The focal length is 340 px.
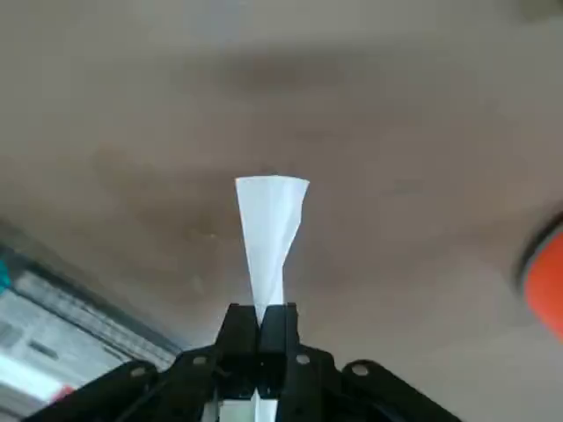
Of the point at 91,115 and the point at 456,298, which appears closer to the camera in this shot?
the point at 91,115

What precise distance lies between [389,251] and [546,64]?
0.211 metres

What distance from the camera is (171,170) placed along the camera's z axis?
1.020 ft

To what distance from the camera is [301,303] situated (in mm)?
403

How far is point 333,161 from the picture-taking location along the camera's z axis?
12.28 inches

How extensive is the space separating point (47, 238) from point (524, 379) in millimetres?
654

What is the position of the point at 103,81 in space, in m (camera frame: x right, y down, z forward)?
(-0.145, -0.107, 0.270)

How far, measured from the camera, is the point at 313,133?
0.298 metres

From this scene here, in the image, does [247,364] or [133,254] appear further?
[133,254]

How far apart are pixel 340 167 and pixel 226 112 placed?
0.113 m

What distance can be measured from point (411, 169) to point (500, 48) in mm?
115

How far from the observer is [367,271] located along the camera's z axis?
38.0 cm

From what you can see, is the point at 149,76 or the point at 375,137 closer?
the point at 149,76

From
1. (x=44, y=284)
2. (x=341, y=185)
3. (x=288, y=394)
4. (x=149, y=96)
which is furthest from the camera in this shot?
(x=44, y=284)

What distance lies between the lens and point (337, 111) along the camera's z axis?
0.947 feet

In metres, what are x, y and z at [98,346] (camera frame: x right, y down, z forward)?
(-0.192, 0.136, 0.348)

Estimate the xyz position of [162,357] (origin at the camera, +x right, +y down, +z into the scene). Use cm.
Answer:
(-14.4, 16.9, 39.9)

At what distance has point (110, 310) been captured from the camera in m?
0.390

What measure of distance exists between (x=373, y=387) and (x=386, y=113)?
24.9 cm

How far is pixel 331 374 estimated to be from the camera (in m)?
0.099

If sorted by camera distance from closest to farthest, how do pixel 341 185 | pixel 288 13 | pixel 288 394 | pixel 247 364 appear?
pixel 288 394, pixel 247 364, pixel 288 13, pixel 341 185

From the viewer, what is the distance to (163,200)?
0.327 meters

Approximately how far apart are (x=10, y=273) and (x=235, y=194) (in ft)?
0.770
